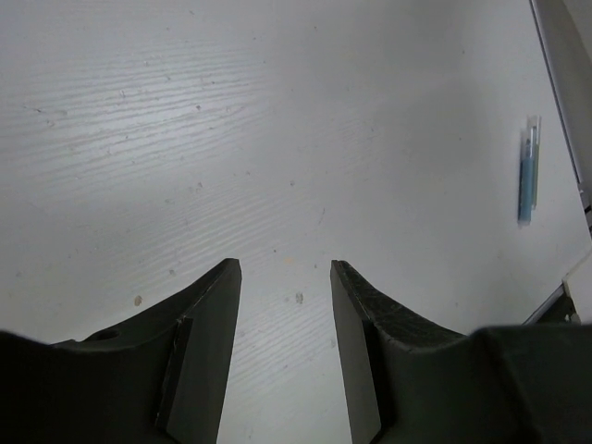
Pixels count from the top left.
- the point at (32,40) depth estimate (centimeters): 19.0
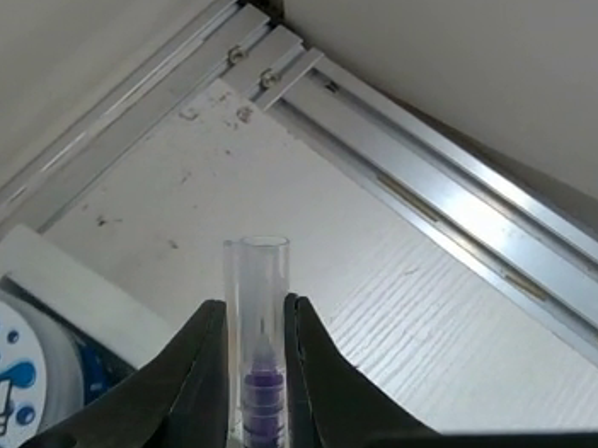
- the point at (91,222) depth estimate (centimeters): 37.4
